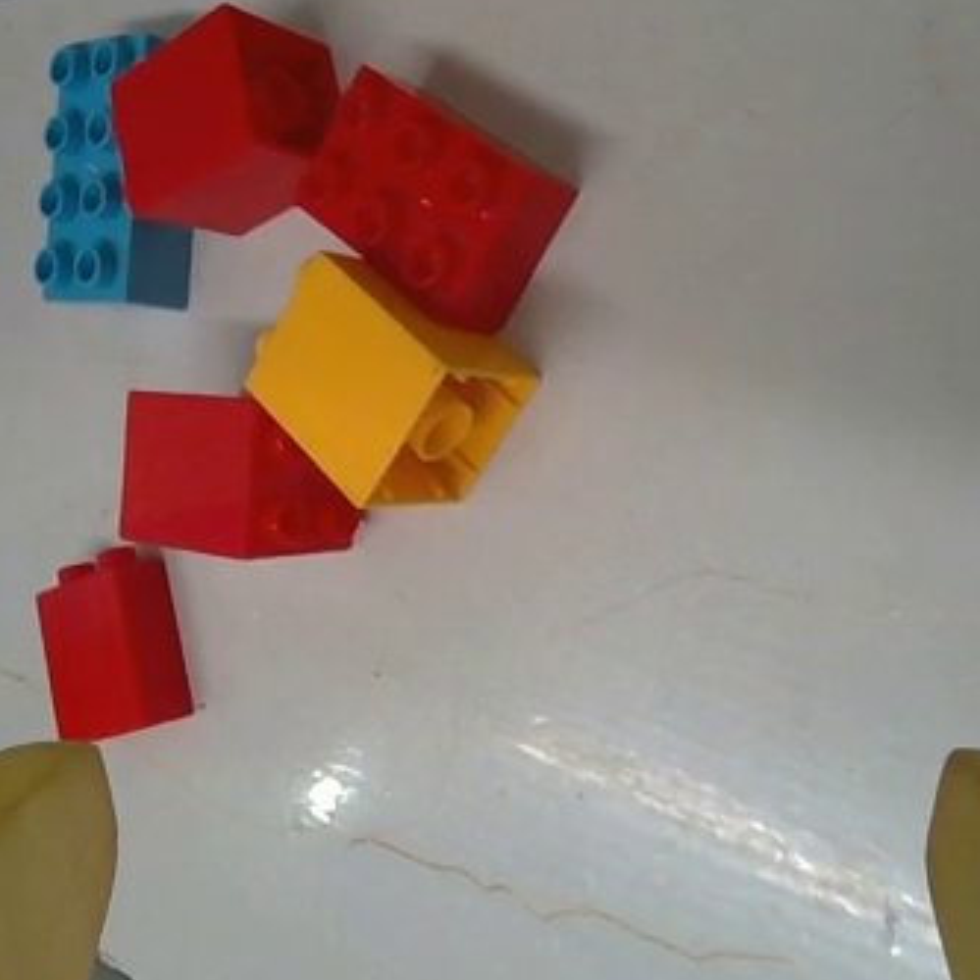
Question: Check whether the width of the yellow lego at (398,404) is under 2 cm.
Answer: No.

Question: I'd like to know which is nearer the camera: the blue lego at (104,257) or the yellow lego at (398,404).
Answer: yellow lego

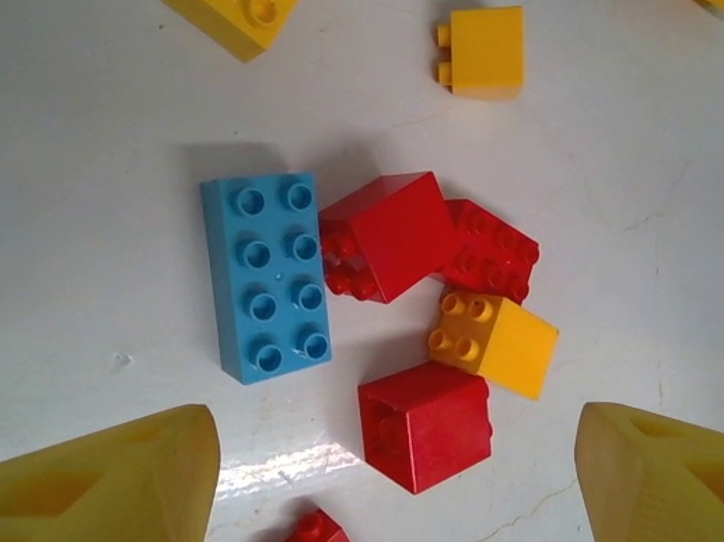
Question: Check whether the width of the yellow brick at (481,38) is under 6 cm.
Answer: Yes.

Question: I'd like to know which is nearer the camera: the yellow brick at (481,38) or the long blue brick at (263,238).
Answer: long blue brick

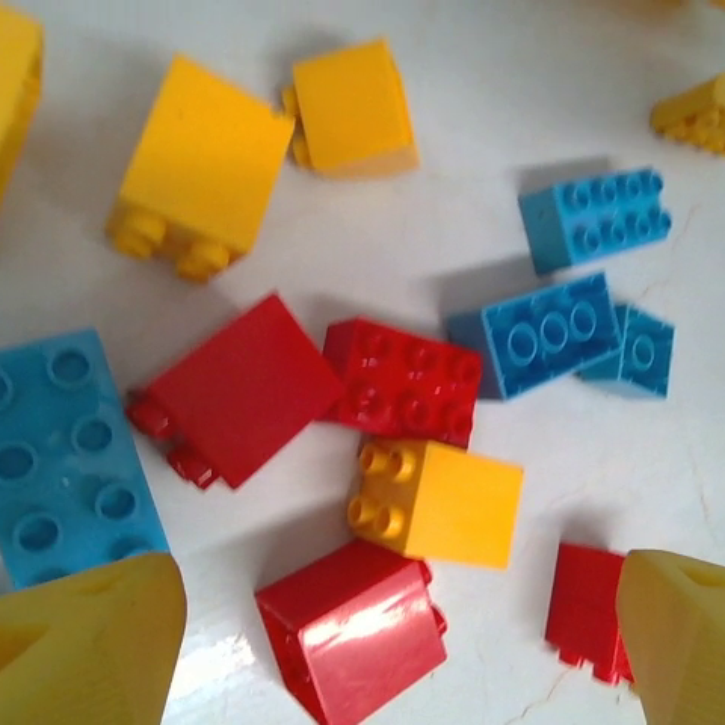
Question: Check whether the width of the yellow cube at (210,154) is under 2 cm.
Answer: No.

